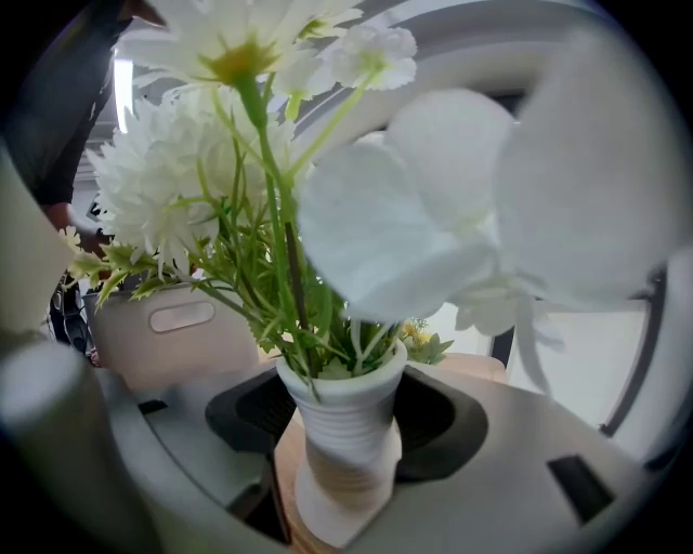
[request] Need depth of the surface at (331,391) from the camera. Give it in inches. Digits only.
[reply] 2.0
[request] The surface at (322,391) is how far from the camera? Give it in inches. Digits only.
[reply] 2.1
